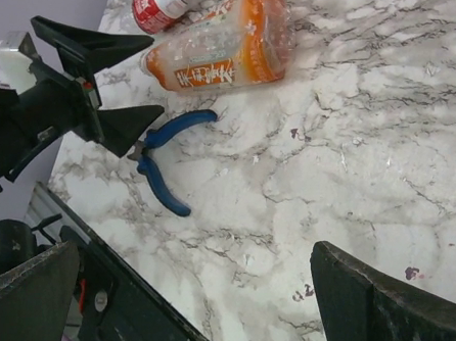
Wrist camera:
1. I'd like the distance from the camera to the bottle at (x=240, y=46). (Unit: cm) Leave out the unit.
37.0
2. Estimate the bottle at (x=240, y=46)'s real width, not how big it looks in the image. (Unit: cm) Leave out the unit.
7.3
